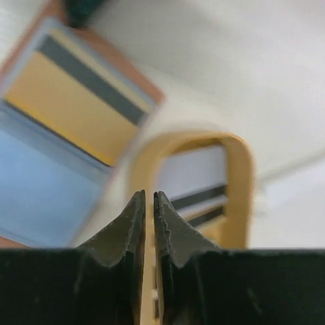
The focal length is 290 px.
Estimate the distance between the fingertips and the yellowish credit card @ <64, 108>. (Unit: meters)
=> About 0.089 m.
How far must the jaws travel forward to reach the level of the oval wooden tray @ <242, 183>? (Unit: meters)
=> About 0.065 m.
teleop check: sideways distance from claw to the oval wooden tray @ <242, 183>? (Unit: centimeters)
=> 8.0 cm right.
